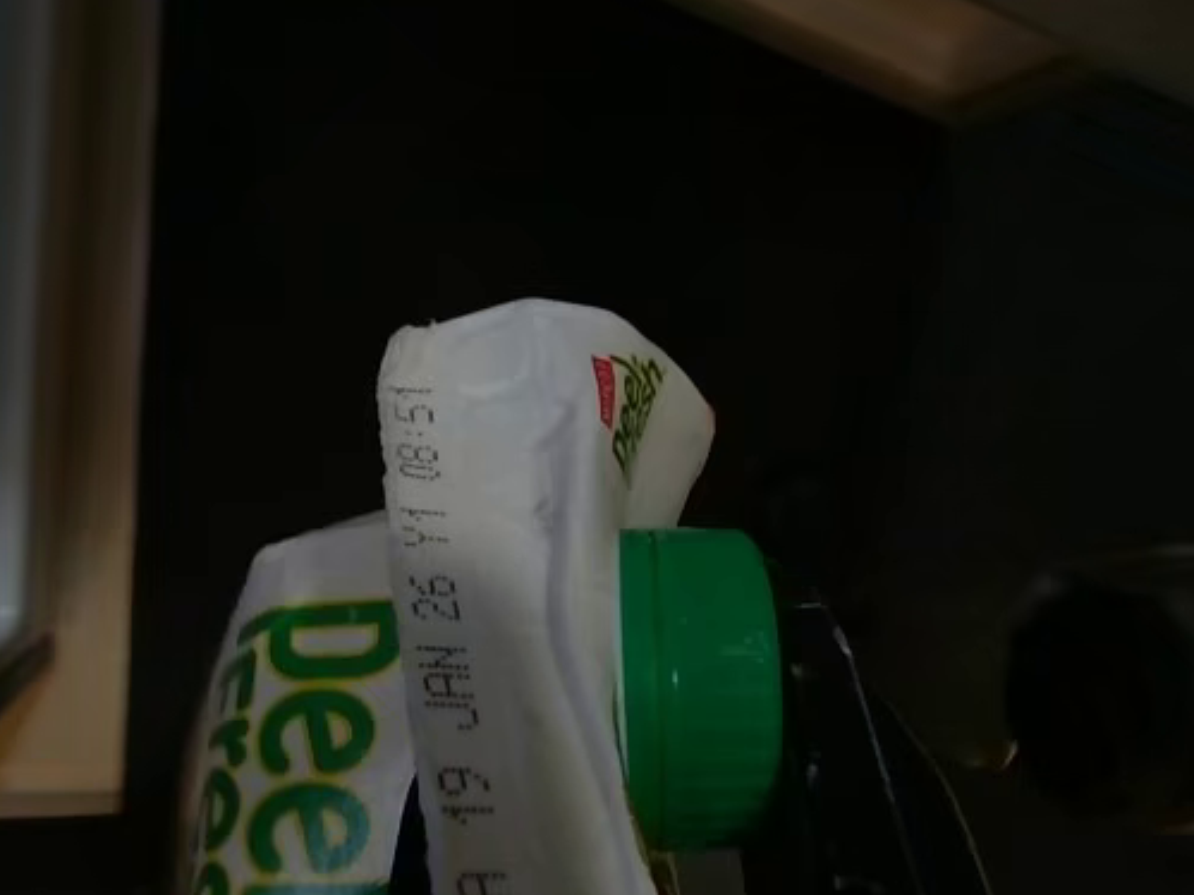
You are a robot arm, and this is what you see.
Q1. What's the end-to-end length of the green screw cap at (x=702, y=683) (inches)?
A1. 1.0 inches.

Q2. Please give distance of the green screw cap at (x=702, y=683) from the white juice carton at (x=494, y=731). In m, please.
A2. 0.016 metres.

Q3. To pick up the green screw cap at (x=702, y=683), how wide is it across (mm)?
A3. 12 millimetres.

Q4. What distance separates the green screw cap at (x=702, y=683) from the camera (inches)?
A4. 2.9 inches.

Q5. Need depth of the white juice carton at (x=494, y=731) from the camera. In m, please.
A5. 0.068 metres.

